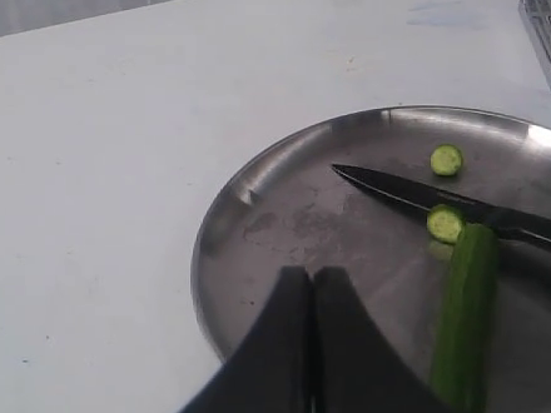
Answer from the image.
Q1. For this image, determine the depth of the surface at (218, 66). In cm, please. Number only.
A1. 55.4

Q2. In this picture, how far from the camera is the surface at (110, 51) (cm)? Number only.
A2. 61.0

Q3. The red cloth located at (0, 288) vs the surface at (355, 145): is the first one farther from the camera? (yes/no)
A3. no red cloth in view

